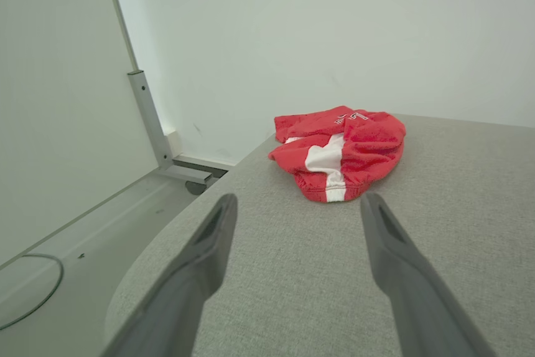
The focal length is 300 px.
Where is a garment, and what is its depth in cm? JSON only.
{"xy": [340, 152], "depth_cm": 31.1}
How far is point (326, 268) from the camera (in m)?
0.259
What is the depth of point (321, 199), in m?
0.316
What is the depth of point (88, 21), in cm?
70.6
